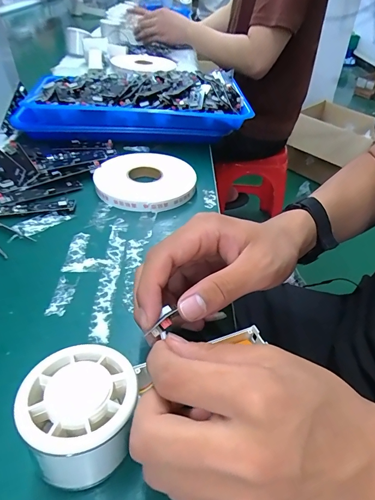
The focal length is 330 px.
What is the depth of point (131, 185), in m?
0.425
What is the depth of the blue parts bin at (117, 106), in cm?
57.1
